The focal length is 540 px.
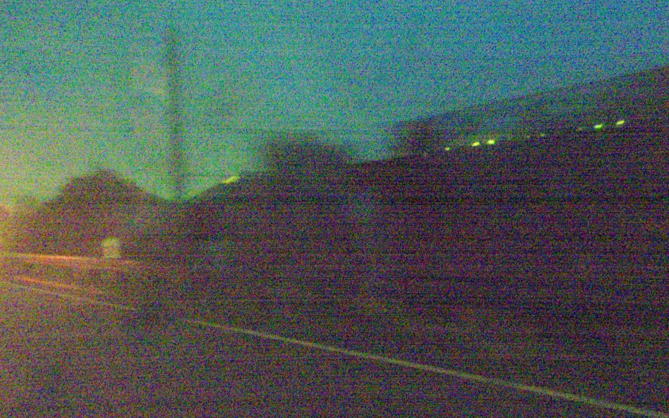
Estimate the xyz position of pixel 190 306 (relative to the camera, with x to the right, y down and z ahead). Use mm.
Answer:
(-2840, 1906, 11293)

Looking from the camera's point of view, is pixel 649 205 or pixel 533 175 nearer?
pixel 649 205

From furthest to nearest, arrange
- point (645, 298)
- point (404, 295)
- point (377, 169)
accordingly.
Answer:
point (377, 169) → point (404, 295) → point (645, 298)

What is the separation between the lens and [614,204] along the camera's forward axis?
5.64m

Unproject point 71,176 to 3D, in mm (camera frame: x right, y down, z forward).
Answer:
(-9162, -1102, 20512)

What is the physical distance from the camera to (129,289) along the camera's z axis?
14156 mm

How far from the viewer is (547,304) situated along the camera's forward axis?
5.77 m

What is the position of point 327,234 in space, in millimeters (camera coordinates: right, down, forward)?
(-97, 416, 9221)

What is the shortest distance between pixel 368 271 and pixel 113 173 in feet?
44.0

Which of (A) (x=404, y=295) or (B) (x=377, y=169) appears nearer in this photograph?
(A) (x=404, y=295)

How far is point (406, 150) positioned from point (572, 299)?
3237 millimetres

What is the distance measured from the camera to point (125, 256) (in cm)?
1565

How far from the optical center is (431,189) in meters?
7.65

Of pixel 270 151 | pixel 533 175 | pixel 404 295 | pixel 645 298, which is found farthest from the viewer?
pixel 270 151

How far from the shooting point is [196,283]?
1379 centimetres

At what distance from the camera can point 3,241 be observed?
1066 inches

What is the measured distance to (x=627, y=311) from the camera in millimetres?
5173

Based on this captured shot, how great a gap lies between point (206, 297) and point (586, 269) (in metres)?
8.24

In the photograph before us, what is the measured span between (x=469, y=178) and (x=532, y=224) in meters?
1.06

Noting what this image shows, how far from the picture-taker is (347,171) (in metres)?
8.84

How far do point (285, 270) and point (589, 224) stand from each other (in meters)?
5.68

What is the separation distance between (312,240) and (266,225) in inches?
56.2

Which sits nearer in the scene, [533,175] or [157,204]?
[533,175]
